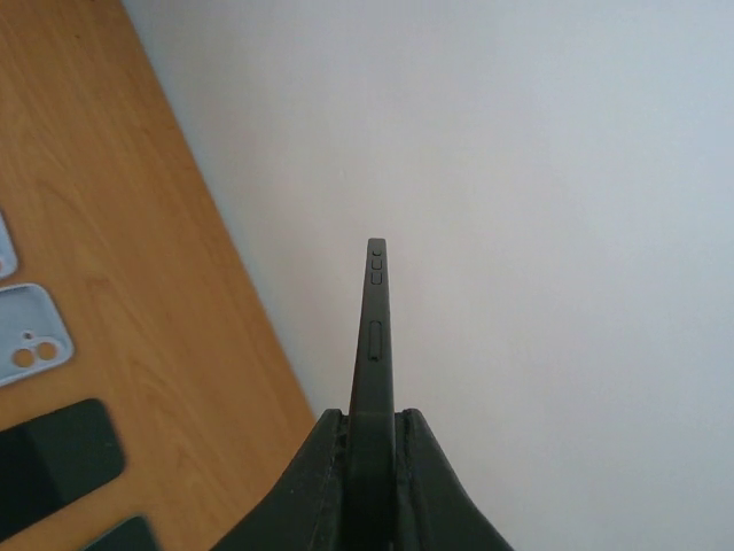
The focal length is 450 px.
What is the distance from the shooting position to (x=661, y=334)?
0.415 meters

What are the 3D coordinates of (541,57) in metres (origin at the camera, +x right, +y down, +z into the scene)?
(0.163, -0.200, 0.413)

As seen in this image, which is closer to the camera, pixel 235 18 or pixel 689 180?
pixel 689 180

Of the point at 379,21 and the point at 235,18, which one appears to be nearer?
the point at 379,21

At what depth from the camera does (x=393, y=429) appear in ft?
0.278

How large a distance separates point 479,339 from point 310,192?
0.871ft

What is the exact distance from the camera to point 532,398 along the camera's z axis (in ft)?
1.582

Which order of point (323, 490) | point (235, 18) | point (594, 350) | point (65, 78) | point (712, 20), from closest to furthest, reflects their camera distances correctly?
point (323, 490), point (712, 20), point (594, 350), point (65, 78), point (235, 18)

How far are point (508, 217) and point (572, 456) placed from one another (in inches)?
10.41

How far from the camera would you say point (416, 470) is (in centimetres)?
6.9

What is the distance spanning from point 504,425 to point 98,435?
1.324 feet

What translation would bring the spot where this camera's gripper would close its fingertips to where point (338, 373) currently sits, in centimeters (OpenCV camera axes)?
(-3.8, 9.8, 49.1)

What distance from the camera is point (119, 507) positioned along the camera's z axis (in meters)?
0.377

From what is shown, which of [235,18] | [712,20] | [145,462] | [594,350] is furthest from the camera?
[235,18]

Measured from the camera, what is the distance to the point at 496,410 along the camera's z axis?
0.503m

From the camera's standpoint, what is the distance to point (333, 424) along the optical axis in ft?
0.276

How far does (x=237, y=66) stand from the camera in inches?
22.13

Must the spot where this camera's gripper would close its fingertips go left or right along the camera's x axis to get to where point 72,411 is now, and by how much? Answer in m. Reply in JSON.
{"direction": "left", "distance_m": 0.246}

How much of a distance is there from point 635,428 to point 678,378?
0.066 meters

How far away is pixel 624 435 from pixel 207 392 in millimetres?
438

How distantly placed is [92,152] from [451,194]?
395mm

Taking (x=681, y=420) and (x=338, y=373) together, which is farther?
(x=338, y=373)

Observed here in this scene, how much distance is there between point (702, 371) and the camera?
40.6 cm

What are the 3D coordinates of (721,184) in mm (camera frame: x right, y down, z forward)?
(293, -73, 365)

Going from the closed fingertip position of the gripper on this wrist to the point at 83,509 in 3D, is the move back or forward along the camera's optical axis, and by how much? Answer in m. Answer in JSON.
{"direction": "forward", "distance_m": 0.260}

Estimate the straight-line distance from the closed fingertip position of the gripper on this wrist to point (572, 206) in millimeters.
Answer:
396

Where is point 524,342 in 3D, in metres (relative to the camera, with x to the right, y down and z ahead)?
(0.167, 0.073, 0.473)
